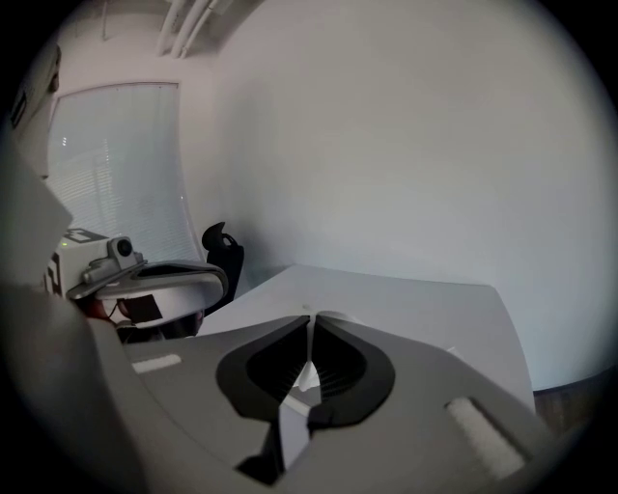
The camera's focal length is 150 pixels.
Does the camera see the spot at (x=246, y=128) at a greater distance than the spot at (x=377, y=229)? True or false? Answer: True.
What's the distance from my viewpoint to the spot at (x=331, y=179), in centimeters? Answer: ~47.6 centimetres.
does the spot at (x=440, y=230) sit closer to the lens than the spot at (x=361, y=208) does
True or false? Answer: True.
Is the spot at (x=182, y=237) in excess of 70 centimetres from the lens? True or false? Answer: True.
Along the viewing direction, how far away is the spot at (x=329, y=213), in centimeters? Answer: ~52.4 centimetres.
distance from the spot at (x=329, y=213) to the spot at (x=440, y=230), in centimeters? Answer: ~36.2 centimetres.
